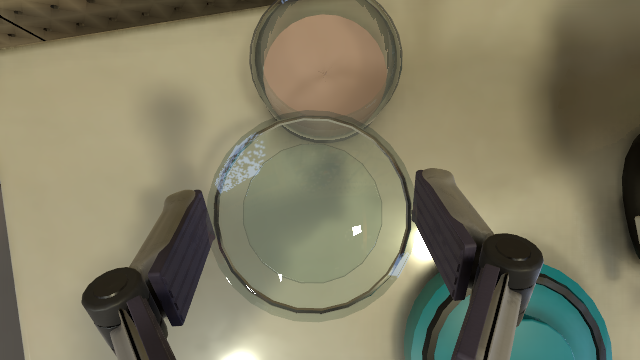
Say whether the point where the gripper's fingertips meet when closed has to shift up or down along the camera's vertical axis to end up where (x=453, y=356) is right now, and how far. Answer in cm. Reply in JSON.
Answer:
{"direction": "down", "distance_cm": 2.5}

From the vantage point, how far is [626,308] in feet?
0.76

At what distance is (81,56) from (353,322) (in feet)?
0.86

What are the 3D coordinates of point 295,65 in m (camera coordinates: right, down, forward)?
(-0.016, -0.074, 0.220)

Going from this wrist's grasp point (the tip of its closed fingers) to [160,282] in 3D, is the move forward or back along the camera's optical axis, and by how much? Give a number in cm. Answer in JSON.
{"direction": "back", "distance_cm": 3.8}

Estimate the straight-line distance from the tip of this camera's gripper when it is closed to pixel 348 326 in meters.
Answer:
0.13

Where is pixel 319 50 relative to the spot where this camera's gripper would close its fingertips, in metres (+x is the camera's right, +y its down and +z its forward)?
(0.003, -0.096, 0.085)

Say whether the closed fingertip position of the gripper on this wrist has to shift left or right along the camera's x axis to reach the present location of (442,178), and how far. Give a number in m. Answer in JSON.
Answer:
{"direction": "right", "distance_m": 0.048}

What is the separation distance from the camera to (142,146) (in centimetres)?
23.4

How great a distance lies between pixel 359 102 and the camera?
0.22 m

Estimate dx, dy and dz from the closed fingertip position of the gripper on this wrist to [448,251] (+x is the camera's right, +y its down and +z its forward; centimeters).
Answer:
(4.4, 1.0, -2.8)

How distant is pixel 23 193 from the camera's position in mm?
233

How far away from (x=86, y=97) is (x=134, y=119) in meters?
0.04

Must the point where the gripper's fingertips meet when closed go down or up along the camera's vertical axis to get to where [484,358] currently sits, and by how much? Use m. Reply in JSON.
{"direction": "down", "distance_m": 0.024}

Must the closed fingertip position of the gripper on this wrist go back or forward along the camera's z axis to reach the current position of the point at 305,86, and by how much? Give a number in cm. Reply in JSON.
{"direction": "forward", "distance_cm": 8.4}

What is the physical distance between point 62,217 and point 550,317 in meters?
0.32

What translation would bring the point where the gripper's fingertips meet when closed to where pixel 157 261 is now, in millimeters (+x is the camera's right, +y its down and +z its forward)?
(-44, 11, -35)

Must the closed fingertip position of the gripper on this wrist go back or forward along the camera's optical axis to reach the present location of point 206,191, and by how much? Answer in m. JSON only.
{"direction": "forward", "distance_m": 0.098}

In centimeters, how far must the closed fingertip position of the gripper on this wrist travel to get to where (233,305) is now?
13.2

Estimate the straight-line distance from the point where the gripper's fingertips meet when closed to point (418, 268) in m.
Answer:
0.13
